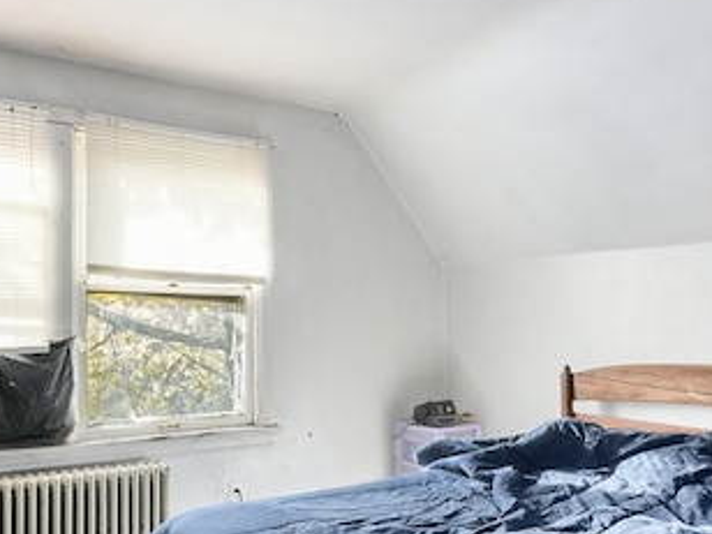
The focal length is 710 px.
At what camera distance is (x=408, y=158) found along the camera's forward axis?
4075mm

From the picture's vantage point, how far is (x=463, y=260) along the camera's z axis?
14.3ft

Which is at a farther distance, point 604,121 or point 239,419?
point 239,419

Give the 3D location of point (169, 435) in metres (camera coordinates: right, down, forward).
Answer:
(-0.92, 0.83, 3.39)

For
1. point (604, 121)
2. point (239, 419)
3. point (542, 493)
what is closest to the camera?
point (542, 493)

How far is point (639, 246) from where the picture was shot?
11.3ft

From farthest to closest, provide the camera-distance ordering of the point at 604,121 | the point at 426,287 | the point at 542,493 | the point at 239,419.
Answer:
the point at 426,287 > the point at 239,419 > the point at 604,121 > the point at 542,493

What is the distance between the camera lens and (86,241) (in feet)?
10.7

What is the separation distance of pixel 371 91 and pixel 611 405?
6.49 ft

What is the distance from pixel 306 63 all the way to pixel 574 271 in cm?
171

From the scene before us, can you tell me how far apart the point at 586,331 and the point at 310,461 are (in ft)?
5.29

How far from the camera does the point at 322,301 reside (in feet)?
13.0

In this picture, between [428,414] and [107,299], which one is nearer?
[107,299]

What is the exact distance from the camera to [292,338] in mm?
3831

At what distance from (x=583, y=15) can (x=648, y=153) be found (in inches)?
27.2

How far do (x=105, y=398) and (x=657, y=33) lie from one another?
279 centimetres

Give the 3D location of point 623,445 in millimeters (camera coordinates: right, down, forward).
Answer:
(1079, 728, 2857)

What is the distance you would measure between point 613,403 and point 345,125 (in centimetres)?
210

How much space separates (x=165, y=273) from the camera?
11.3 feet

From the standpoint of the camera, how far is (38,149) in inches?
126

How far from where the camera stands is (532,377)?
3858mm

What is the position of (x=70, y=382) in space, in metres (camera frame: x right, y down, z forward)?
(-1.31, 0.53, 3.16)

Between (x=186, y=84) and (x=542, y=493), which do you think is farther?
(x=186, y=84)
